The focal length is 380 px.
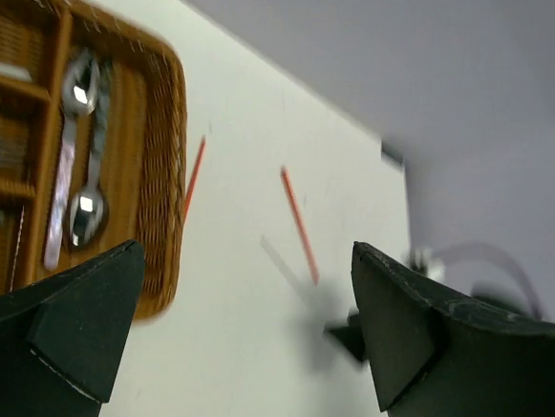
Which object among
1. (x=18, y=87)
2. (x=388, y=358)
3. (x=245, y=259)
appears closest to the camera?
(x=388, y=358)

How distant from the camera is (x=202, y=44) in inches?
20.51

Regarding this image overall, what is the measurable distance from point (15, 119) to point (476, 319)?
1.260ft

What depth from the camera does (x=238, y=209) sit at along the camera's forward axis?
514 millimetres

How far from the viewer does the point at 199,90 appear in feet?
1.644

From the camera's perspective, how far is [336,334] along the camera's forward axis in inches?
21.21

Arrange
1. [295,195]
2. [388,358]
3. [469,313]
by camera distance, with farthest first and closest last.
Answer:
[295,195]
[388,358]
[469,313]

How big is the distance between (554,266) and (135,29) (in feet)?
2.743

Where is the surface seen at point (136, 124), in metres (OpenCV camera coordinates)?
(-0.158, -0.093, 0.410)

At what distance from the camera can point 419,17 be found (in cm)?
53.8

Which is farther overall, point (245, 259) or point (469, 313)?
point (245, 259)

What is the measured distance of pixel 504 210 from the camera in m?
0.833

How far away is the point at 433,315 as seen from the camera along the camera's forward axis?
0.080 metres

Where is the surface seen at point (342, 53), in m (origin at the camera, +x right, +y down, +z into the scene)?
(0.105, -0.251, 0.608)

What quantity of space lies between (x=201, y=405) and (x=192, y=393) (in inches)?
0.70

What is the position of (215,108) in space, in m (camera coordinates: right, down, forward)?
(-0.087, -0.139, 0.518)

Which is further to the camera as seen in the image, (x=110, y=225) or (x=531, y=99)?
(x=531, y=99)

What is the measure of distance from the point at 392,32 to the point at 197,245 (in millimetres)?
424

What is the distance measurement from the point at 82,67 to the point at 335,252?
1.560ft

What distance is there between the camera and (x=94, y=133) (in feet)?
1.194

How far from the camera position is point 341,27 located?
557 mm

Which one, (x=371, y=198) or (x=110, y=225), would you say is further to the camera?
(x=371, y=198)

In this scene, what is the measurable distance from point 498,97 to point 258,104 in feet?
1.514
